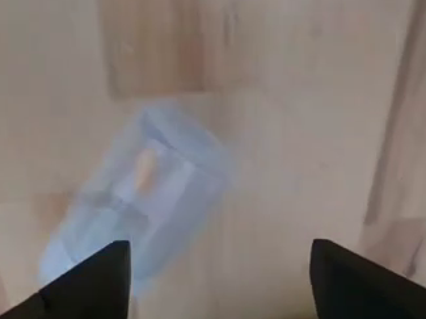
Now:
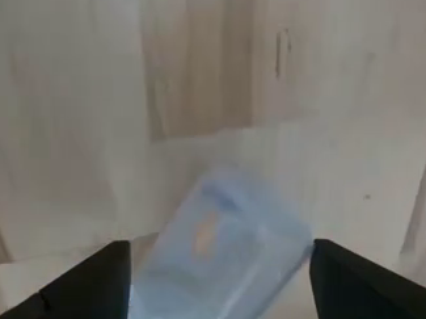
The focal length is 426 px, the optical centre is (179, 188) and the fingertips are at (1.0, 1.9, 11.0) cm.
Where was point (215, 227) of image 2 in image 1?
[169, 176]
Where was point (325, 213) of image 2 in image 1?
[282, 179]
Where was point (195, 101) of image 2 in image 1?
[150, 64]
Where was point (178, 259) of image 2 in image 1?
[130, 199]
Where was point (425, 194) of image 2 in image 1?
[385, 167]
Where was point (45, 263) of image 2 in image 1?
[21, 205]
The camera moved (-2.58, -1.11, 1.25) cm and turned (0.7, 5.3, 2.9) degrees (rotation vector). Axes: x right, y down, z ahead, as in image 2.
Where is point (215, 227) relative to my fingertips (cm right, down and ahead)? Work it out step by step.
In image 1: (169, 176)
Lens distortion: small
Without the rotation = (169, 176) rotated by (-0.7, -5.3, -2.9) degrees = (129, 183)
Disparity in x = 129 - 215 = -86 px
Pixels from centre = 129 - 179 = -50 px
Depth = (focal length · move right - pixels from centre · move ahead) / disparity = (426 · (-2.58) - (-50) · 1.25) / (-86) = (-1099.08 - (-62.5)) / (-86) = -1036.58 / (-86) = 12.1 cm
Right of the camera = (x - centre x) · depth / focal length = (215 - 179) · 12.1 / 426 = 1.0 cm
Down from the camera = (y - centre y) · depth / focal length = (227 - 188) · 12.1 / 426 = 1.1 cm
Offset = (right, down, depth) - fingertips = (1.0, 1.1, 12.1) - (1.0, 1.9, 11.0) = (0.0, -0.8, 1.1) cm
Would the fingertips close on that exact spot? maybe
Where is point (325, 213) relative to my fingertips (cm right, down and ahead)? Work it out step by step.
In image 1: (282, 179)
Lens distortion: small
Without the rotation = (282, 179) rotated by (-0.7, -5.3, -2.9) degrees = (241, 180)
Disparity in x = 241 - 325 = -84 px
Pixels from centre = 241 - 179 = 62 px
Depth = (focal length · move right - pixels from centre · move ahead) / disparity = (426 · (-2.58) - 62 · 1.25) / (-84) = (-1099.08 - 77.5) / (-84) = -1176.58 / (-84) = 14.0 cm
Right of the camera = (x - centre x) · depth / focal length = (325 - 179) · 14.0 / 426 = 4.8 cm
Down from the camera = (y - centre y) · depth / focal length = (213 - 188) · 14.0 / 426 = 0.8 cm
Offset = (right, down, depth) - fingertips = (4.8, 0.8, 14.0) - (1.0, 1.9, 11.0) = (3.8, -1.1, 3.0) cm
Would the fingertips close on that exact spot? no
